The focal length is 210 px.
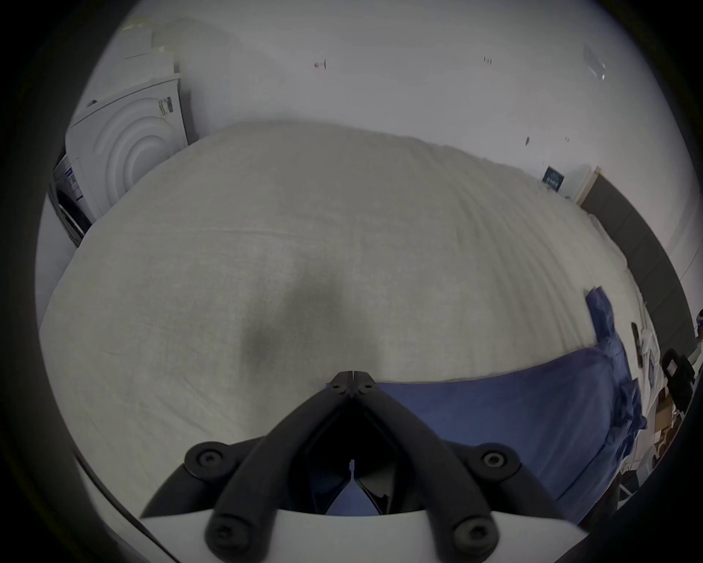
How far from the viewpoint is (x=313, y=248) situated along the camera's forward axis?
0.225 metres

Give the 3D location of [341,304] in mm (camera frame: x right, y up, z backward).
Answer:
(-10, -20, -188)

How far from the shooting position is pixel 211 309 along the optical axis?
0.553 feet

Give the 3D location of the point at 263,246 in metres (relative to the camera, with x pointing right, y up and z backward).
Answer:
(-0.099, 0.040, -0.218)

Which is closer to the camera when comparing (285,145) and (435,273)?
(435,273)

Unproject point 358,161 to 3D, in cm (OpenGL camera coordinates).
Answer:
(1.4, 25.2, -39.0)

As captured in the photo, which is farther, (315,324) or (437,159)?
(437,159)

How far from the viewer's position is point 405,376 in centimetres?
15.6

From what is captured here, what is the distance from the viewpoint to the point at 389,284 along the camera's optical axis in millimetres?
207

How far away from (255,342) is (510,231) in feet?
1.412

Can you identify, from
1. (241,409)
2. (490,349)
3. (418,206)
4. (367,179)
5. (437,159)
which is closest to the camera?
(241,409)

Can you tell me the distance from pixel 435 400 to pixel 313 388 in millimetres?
97

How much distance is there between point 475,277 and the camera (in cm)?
22.7

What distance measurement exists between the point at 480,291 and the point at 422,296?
8.0 cm

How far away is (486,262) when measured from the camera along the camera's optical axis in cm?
24.6

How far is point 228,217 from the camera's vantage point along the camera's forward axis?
24.4cm

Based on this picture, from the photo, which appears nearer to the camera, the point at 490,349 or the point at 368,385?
the point at 368,385

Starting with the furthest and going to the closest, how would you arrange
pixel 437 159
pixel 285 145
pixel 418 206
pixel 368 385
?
pixel 437 159 > pixel 285 145 > pixel 418 206 > pixel 368 385

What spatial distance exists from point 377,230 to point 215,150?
0.536m

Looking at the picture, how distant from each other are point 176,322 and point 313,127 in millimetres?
726

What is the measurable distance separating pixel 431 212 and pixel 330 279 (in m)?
0.204

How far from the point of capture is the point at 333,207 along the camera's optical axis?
27.4cm

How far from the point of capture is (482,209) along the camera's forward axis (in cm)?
33.7
